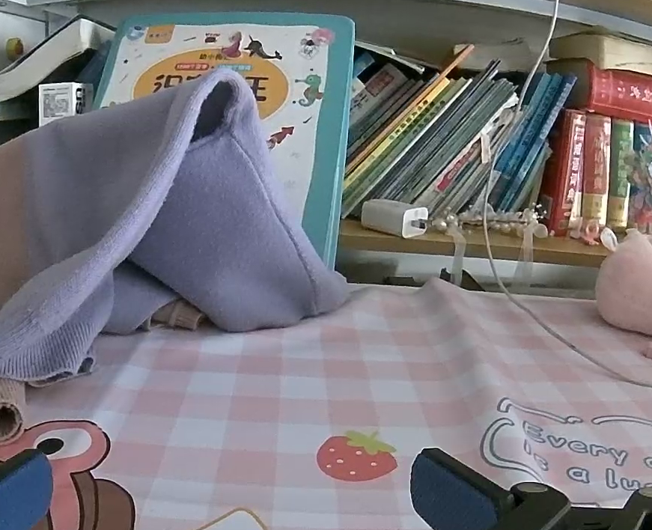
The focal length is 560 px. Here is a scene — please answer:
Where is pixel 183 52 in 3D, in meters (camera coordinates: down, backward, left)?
(-0.202, -0.486, 0.126)

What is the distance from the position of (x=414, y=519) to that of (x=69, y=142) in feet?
1.020

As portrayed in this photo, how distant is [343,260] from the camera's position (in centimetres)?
53.4

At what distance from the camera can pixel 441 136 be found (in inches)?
21.95

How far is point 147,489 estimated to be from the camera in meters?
0.208

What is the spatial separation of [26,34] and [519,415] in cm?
69.8

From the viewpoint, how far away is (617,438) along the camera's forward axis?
26.9 cm

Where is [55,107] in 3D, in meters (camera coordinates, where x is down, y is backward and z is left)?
(-0.159, -0.482, 0.254)

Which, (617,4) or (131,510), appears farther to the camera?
(617,4)

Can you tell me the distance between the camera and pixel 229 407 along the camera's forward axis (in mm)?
279

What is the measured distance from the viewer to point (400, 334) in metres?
0.384

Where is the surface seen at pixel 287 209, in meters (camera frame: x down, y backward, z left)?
(-0.035, -0.349, 0.024)

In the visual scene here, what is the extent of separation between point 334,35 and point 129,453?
15.60 inches

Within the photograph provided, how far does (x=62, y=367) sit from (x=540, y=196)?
0.507 meters

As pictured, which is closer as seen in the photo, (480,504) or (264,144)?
(480,504)

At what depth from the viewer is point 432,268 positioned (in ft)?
1.713

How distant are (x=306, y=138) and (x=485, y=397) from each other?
259 mm

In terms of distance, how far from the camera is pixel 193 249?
1.119 feet

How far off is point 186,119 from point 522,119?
0.413 meters

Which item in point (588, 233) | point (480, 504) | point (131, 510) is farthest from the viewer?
point (588, 233)

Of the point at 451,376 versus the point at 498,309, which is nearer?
the point at 451,376

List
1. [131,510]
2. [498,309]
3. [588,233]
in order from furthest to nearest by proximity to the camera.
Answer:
[588,233] → [498,309] → [131,510]

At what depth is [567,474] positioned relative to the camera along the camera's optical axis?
23.7 centimetres
